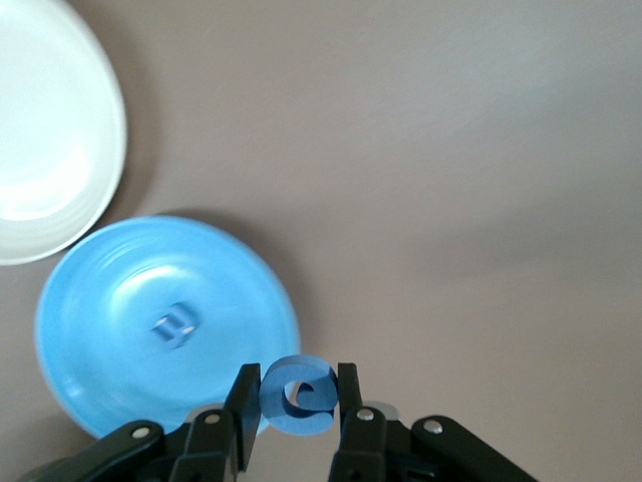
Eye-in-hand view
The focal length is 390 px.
Query: dist the blue plate at (110, 301) to the held blue letter at (297, 399)?
Result: The blue plate at (110, 301) and the held blue letter at (297, 399) are 0.227 m apart.
Query: I need to know which is nearer the camera, the spot at (585, 48) or the held blue letter at (297, 399).
Result: In the depth comparison of the spot at (585, 48) and the held blue letter at (297, 399), the closer one is the held blue letter at (297, 399).
Query: In this picture, how far from the camera is the blue plate at (110, 301)?
Result: In this image, the depth of the blue plate at (110, 301) is roughly 0.310 m.
Query: I need to know: is the plated blue letter at (176, 326) over 0.2 m from the camera?
Result: yes
Query: What depth would a depth sensor at the camera report for the spot at (186, 89)?
Result: Seen from the camera, the spot at (186, 89) lies at a depth of 0.283 m.
Query: From where this photo was taken, how far away is the spot at (23, 142)?
Result: The scene depth at the spot at (23, 142) is 0.289 m.
